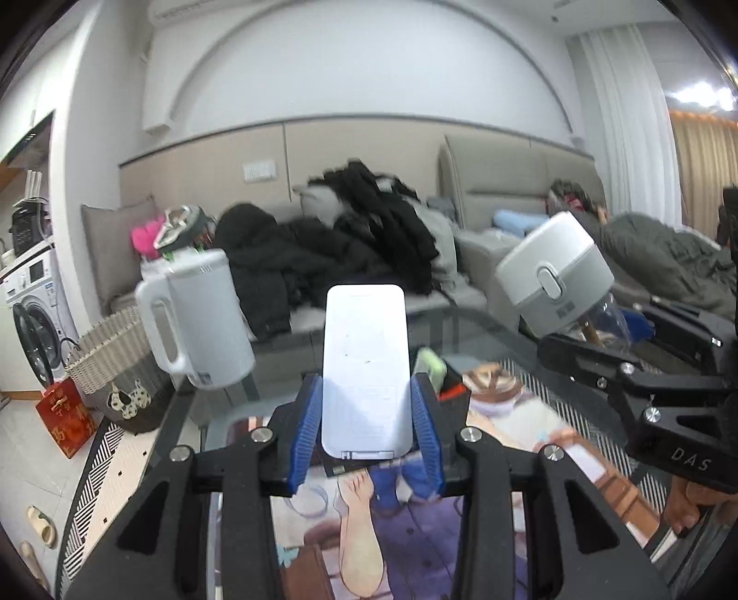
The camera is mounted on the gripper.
the spot at pixel x=292, y=446/the spot at pixel x=330, y=169 closer to camera: The spot at pixel x=292, y=446
camera-to-spot at pixel x=283, y=532 distance: 200 millimeters
the spot at pixel x=283, y=532 ↔ the spot at pixel x=165, y=448 distance: 228 millimeters
the spot at pixel x=372, y=491 camera distance: 249 millimeters
